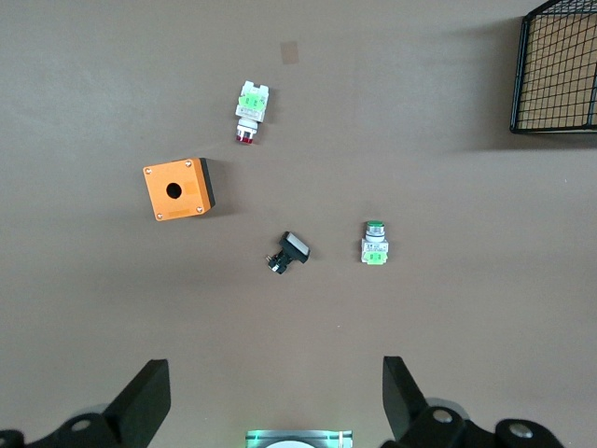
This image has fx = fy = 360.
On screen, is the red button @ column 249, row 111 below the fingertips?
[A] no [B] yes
[A]
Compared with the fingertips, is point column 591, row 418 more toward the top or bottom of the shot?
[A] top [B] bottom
[B]
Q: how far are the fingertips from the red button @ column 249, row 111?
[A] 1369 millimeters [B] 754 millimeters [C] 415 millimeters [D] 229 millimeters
[C]
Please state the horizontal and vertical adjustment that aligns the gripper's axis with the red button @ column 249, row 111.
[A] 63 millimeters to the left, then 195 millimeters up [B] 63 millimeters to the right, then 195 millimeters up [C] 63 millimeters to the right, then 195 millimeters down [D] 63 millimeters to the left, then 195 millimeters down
[A]
